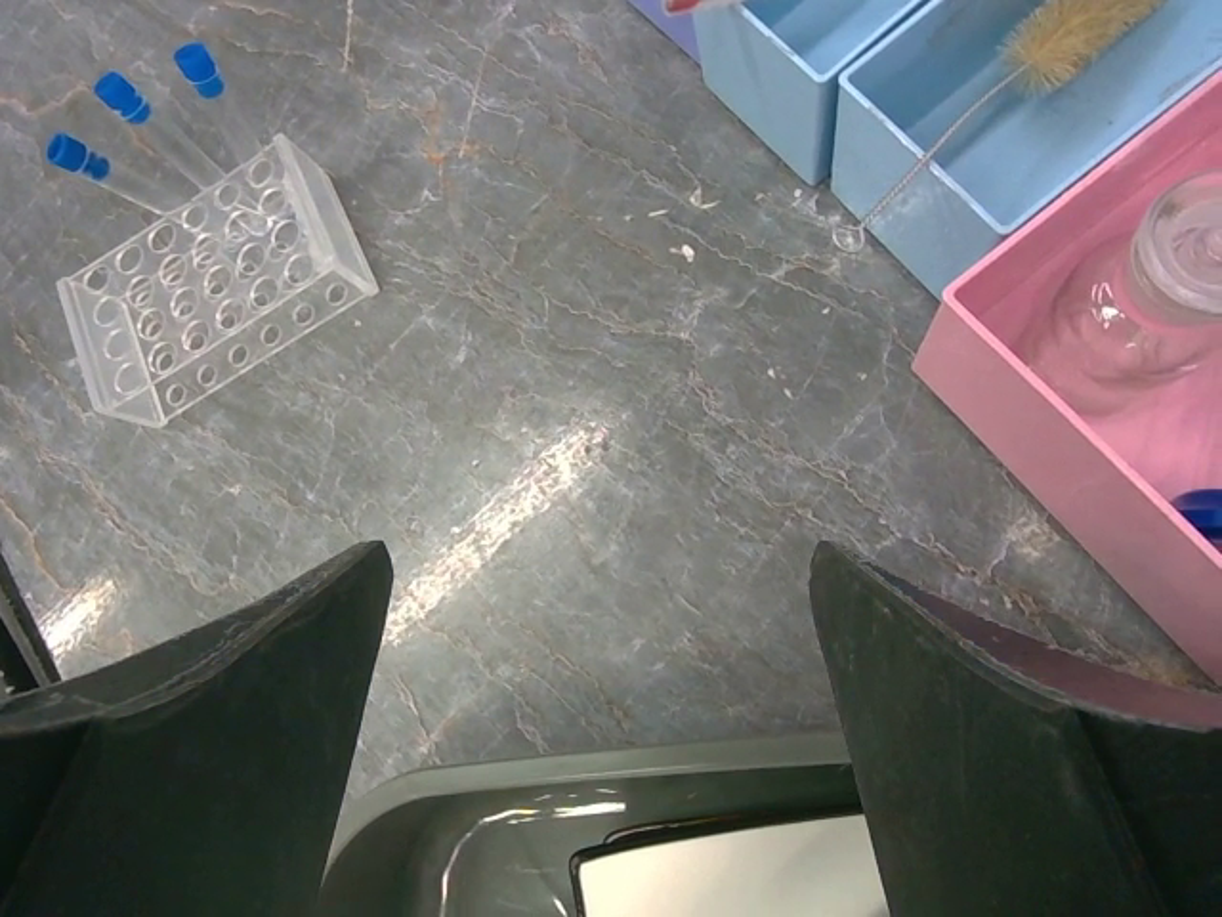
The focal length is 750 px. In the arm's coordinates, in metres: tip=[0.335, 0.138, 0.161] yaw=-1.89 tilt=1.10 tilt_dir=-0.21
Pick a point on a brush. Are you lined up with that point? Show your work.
Brush: pixel (1062, 37)
Spot straight below the gripper: (683, 595)
Gap right in the image: about 0.139 m
Gap up in the image: about 0.178 m
Image right, in the arm's axes = (cos(yaw), sin(yaw)) = (cos(-1.89), sin(-1.89)) = (-0.314, -0.949)
Image up, in the arm's axes = (-sin(yaw), cos(yaw)) = (0.949, -0.314)
Move = gap right * image right + gap up * image up = 0.139 * (-0.314, -0.949) + 0.178 * (0.949, -0.314) = (0.125, -0.188) m
Goal = tip + move = (0.335, 0.138) + (0.125, -0.188) = (0.460, -0.050) m
Distance to move = sqrt(0.125^2 + (-0.188)^2) = 0.226 m
Lined up (within 0.02 m)? 0.226 >= 0.02, so no
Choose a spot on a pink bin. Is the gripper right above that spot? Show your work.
Pink bin: pixel (1104, 476)
Spot straight below the gripper: (683, 595)
Gap right in the image: about 0.128 m
Gap up in the image: about 0.028 m
Image right, in the arm's axes = (cos(yaw), sin(yaw)) = (cos(-1.89), sin(-1.89)) = (-0.314, -0.949)
Image up, in the arm's axes = (-sin(yaw), cos(yaw)) = (0.949, -0.314)
Move = gap right * image right + gap up * image up = 0.128 * (-0.314, -0.949) + 0.028 * (0.949, -0.314) = (-0.014, -0.130) m
Goal = tip + move = (0.335, 0.138) + (-0.014, -0.130) = (0.321, 0.008) m
Distance to move = sqrt((-0.014)^2 + (-0.130)^2) = 0.131 m
Lined up (within 0.02 m)? 0.131 >= 0.02, so no
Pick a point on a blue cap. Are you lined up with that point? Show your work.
Blue cap: pixel (193, 58)
Spot straight below the gripper: (683, 595)
Gap right in the image: about -0.172 m
Gap up in the image: about 0.203 m
Image right, in the arm's axes = (cos(yaw), sin(yaw)) = (cos(-1.89), sin(-1.89)) = (-0.314, -0.949)
Image up, in the arm's axes = (-sin(yaw), cos(yaw)) = (0.949, -0.314)
Move = gap right * image right + gap up * image up = -0.172 * (-0.314, -0.949) + 0.203 * (0.949, -0.314) = (0.247, 0.099) m
Goal = tip + move = (0.335, 0.138) + (0.247, 0.099) = (0.582, 0.237) m
Distance to move = sqrt(0.247^2 + 0.099^2) = 0.266 m
Lined up (within 0.02 m)? 0.266 >= 0.02, so no
